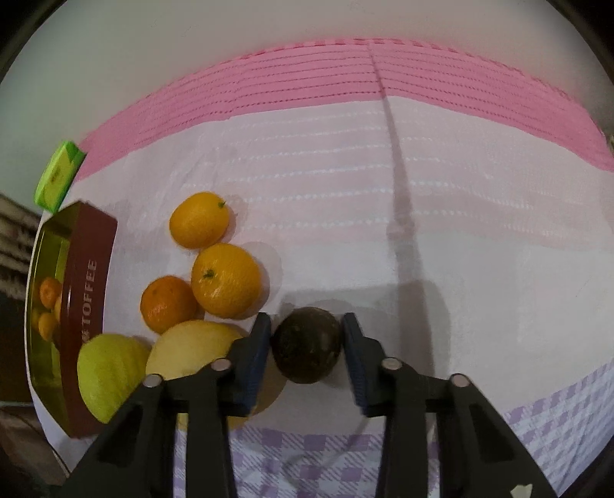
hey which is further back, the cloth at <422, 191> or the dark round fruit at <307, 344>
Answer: The cloth is the farther one.
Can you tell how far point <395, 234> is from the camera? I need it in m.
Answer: Depth: 0.126 m.
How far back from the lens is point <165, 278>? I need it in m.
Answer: Somewhere near 0.126 m.
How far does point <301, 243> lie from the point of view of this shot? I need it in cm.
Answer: About 13.6 cm.
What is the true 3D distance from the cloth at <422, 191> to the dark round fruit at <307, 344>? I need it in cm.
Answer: About 10.8 cm apart.
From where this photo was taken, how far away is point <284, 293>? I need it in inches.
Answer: Maybe 5.1 in.
